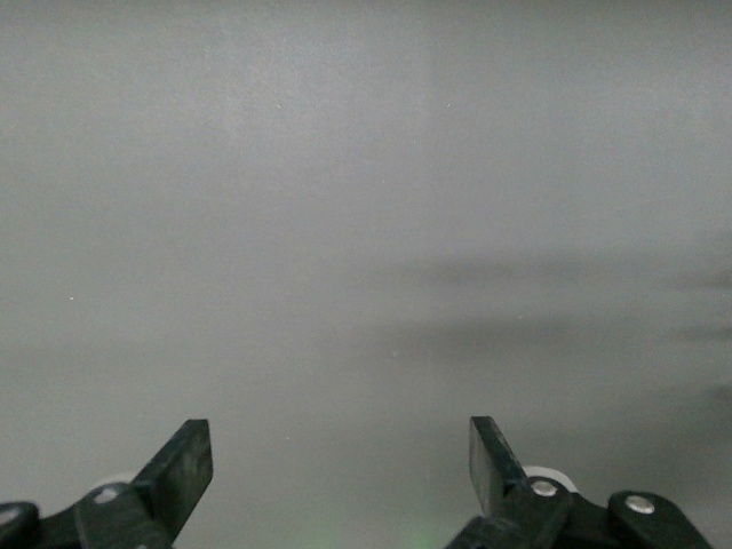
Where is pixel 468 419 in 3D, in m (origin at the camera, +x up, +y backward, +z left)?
(-0.178, -0.562, -0.125)

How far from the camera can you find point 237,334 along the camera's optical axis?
53.9 cm

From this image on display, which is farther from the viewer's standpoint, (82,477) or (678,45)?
(82,477)

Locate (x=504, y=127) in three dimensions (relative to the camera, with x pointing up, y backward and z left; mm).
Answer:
(163, -473, -145)

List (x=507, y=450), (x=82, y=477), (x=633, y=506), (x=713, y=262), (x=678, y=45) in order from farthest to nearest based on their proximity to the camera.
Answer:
(x=82, y=477), (x=713, y=262), (x=678, y=45), (x=507, y=450), (x=633, y=506)

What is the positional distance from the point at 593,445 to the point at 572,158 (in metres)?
0.363

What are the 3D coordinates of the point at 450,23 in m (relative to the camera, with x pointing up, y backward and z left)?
(0.261, -0.448, -0.082)

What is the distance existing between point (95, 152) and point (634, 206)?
0.602 m

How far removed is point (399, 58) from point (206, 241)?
29.2 centimetres

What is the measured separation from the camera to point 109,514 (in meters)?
0.098

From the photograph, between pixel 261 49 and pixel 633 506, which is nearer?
pixel 633 506

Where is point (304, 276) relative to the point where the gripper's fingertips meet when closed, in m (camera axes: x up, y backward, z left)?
(0.066, -0.354, 0.065)

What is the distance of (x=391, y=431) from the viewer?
0.569 meters

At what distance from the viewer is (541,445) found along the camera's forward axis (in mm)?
569

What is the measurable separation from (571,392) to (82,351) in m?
0.611

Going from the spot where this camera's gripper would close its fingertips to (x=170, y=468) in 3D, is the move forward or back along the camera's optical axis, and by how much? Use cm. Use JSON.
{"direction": "back", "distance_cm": 4.4}

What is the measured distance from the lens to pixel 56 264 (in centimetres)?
52.1

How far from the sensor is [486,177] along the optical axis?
19.15 inches

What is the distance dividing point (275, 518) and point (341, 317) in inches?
12.22

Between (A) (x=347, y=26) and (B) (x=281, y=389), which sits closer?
(A) (x=347, y=26)

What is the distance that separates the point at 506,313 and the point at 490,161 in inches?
6.98

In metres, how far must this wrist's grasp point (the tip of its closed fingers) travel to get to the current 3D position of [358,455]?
0.448

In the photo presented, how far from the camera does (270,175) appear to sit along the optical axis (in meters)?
0.490

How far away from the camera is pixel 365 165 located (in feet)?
1.594

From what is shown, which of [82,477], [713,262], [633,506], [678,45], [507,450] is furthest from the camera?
[82,477]

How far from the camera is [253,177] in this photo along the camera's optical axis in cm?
49.1

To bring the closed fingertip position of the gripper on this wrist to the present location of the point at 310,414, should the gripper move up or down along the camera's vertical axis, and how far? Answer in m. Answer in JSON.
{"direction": "down", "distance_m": 0.110}
